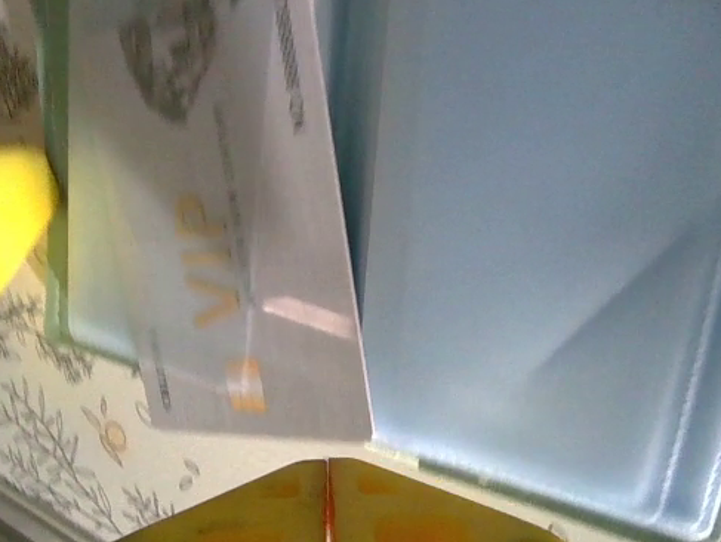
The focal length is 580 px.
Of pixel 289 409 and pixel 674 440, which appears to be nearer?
pixel 674 440

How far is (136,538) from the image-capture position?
65 millimetres

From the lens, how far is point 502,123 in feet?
0.28

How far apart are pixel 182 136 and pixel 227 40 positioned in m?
0.02

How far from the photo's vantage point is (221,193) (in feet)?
0.35

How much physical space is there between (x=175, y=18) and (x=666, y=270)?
0.09m

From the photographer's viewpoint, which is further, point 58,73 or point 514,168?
point 58,73

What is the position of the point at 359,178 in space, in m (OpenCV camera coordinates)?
(0.000, -0.016, 0.098)

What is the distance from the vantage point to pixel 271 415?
11.4 cm

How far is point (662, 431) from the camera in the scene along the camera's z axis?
8.6 centimetres

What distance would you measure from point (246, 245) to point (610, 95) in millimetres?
65

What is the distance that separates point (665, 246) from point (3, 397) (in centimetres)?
17.9

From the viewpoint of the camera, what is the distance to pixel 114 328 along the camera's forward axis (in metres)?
0.13

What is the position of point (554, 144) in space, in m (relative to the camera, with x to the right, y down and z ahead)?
(0.028, -0.018, 0.084)

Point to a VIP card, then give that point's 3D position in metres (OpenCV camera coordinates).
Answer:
(245, 211), at (-0.022, -0.011, 0.106)

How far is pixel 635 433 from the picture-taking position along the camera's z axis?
0.09 m

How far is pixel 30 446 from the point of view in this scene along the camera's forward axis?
0.17m

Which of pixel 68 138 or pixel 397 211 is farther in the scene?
pixel 68 138
